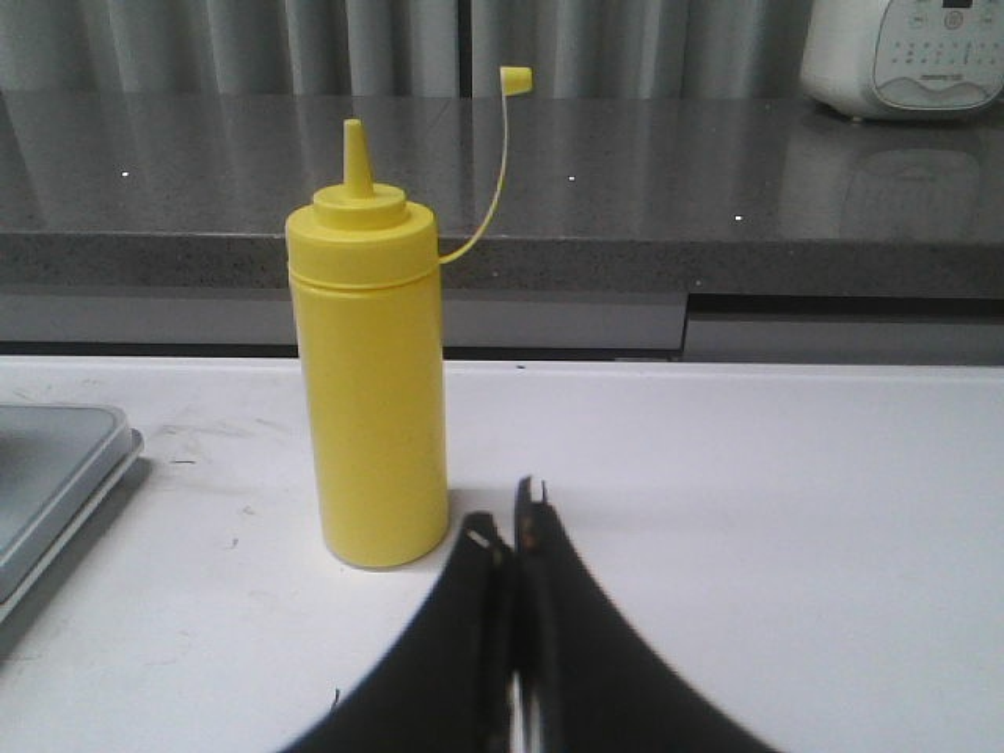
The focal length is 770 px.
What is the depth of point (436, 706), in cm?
6.6
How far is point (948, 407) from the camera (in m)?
0.501
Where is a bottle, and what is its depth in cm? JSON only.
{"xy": [364, 243], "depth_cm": 29.3}
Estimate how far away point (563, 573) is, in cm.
9.1
